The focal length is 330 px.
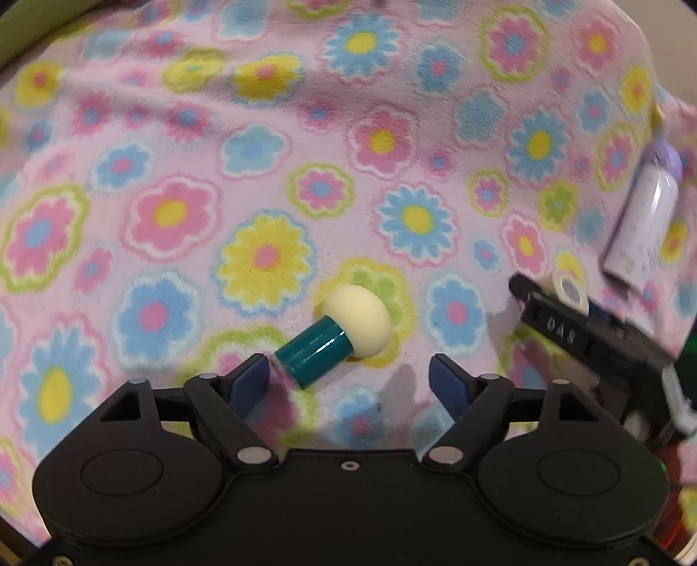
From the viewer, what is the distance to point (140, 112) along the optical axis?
0.189 meters

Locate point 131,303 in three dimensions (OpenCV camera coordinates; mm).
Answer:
(-116, 10, 142)

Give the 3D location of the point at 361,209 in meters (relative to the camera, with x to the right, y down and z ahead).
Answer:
(0.007, -0.054, 0.232)

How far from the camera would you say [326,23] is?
0.714 ft

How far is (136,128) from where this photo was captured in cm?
19.0

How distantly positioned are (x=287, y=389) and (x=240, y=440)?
8.9 centimetres

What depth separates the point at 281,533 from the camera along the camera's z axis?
0.040 meters

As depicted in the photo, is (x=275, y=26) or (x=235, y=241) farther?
(x=275, y=26)

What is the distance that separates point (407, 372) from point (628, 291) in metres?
0.335

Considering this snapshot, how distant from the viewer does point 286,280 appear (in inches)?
7.17

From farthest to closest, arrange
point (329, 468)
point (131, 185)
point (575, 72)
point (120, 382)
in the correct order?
point (575, 72) > point (131, 185) > point (120, 382) > point (329, 468)

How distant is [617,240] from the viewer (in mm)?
279

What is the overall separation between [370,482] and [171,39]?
1.119ft

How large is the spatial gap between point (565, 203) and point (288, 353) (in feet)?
1.015

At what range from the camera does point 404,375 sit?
176mm

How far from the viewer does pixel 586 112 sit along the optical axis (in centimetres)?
22.4

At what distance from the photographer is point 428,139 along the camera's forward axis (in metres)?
0.263

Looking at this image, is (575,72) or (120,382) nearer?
(120,382)

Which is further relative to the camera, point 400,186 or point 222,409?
point 400,186

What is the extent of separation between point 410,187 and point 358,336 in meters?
0.159

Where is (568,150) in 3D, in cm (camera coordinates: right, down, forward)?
(21.6, -13.3, 25.0)

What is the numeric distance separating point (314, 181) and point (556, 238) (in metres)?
0.251

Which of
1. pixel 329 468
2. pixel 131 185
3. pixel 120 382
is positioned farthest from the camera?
pixel 131 185
